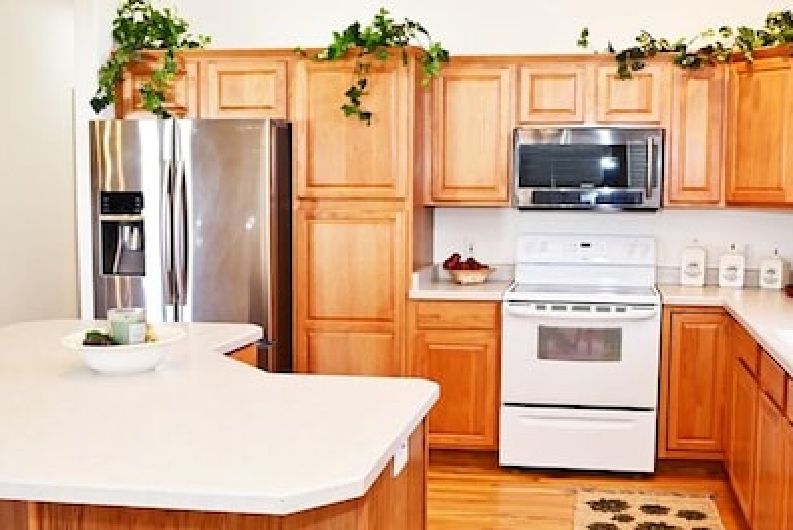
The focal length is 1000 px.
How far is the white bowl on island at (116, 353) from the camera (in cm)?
257.0
